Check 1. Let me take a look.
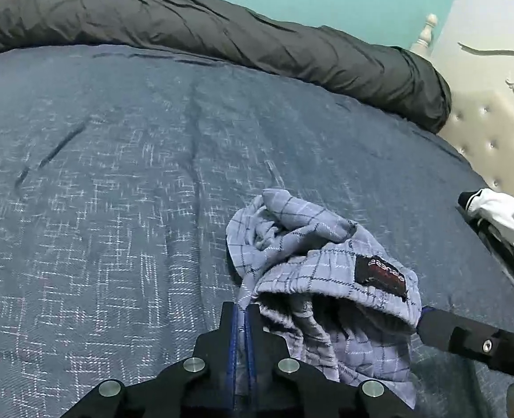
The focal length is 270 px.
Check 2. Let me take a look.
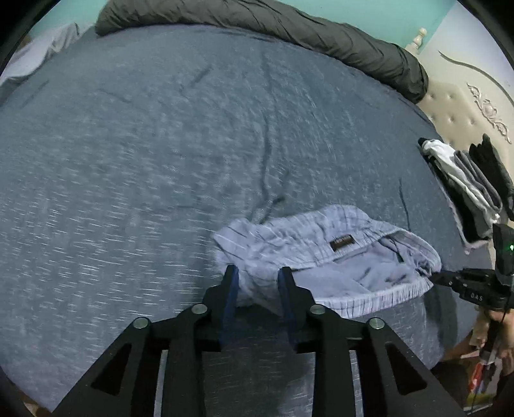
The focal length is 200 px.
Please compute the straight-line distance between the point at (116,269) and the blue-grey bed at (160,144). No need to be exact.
about 153 mm
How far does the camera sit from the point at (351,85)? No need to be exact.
about 493 mm
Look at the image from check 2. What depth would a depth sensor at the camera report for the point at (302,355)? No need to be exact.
about 151 mm
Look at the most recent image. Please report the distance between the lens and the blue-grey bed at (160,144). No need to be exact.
about 207 mm
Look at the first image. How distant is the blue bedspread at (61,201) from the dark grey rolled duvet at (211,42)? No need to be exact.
about 644 mm
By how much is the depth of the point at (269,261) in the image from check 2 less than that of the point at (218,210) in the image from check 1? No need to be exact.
44 mm
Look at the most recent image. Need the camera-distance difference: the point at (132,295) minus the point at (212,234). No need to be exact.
about -48 mm
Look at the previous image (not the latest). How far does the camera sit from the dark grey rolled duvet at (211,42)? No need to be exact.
about 627 mm
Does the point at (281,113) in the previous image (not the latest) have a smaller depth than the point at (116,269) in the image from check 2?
no
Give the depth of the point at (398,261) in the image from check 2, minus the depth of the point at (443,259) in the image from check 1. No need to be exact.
-88 mm
